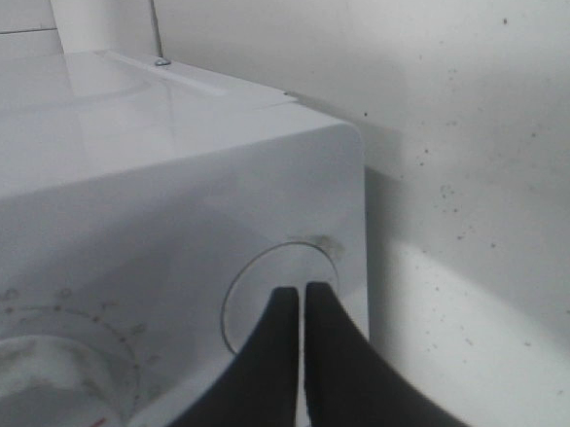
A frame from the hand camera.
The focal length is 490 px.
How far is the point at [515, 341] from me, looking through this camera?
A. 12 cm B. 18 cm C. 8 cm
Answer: A
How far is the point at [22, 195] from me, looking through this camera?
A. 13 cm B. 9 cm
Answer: B
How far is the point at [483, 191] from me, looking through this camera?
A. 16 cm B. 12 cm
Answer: B
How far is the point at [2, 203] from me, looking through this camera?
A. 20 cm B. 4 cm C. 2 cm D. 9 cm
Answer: D
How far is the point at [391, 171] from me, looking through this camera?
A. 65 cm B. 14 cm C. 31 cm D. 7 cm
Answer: B
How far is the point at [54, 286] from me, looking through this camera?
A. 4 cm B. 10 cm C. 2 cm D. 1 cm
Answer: B
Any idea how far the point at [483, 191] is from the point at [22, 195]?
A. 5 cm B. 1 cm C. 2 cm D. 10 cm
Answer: D
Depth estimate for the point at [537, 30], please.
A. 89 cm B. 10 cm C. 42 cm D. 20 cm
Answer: B
